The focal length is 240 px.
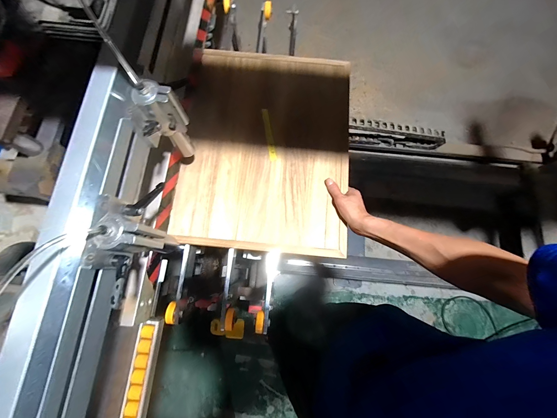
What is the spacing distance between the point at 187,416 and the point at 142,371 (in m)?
1.081

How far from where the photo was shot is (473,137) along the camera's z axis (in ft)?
6.098

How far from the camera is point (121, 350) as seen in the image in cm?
48.1

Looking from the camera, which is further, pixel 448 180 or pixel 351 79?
pixel 351 79

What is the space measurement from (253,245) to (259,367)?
1054 mm

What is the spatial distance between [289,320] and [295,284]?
0.200 meters

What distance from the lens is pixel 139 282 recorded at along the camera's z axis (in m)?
0.464

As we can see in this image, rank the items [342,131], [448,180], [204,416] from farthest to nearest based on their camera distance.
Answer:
[448,180], [204,416], [342,131]

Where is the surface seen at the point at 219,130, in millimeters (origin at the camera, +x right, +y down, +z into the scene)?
(-153, -202, 617)

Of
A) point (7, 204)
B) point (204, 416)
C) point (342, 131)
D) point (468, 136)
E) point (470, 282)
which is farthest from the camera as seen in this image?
point (468, 136)

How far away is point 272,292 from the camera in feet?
4.568

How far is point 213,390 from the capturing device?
4.081ft

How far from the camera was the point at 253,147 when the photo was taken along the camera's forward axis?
613 millimetres

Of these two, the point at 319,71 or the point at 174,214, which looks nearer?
the point at 174,214

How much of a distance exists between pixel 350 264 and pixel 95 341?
1.053 m

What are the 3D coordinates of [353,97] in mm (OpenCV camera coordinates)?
(574, -851, 1823)

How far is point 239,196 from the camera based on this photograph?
1.907 feet

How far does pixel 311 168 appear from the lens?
0.600 m

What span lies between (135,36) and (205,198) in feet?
1.056

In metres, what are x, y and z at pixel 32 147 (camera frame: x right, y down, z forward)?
(-0.548, -0.137, 0.532)

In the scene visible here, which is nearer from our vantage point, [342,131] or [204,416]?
[342,131]

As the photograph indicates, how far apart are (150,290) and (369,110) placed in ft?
6.051

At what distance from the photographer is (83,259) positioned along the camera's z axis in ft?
1.012
